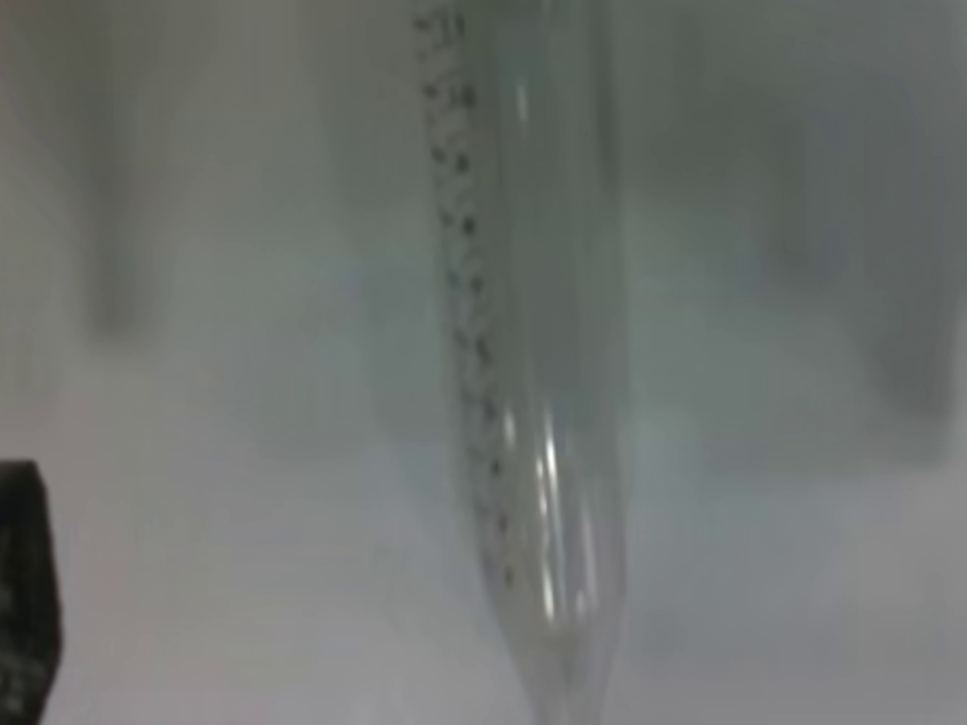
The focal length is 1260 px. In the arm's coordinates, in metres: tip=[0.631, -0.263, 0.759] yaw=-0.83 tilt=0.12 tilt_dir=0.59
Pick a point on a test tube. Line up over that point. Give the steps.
Test tube: at (509, 242)
Spot straight below the gripper: (526, 407)
Offset right in the image ≈ -0.002 m
Offset up in the image ≈ 0.020 m
Image right, in the arm's axes = (cos(yaw), sin(yaw)) = (cos(-0.83), sin(-0.83)) = (0.675, -0.738)
Image up, in the arm's axes = (-sin(yaw), cos(yaw)) = (0.738, 0.675)
Move = offset right · image right + offset up · image up = -0.002 · (0.675, -0.738) + 0.020 · (0.738, 0.675) = (0.013, 0.015) m
New position = tip + move = (0.631, -0.263) + (0.013, 0.015) = (0.644, -0.248) m
Length of the move = √(0.013² + 0.015²) = 0.01985 m
Lined up before moving (within 0.02 m)? 0.01985 < 0.02, so yes
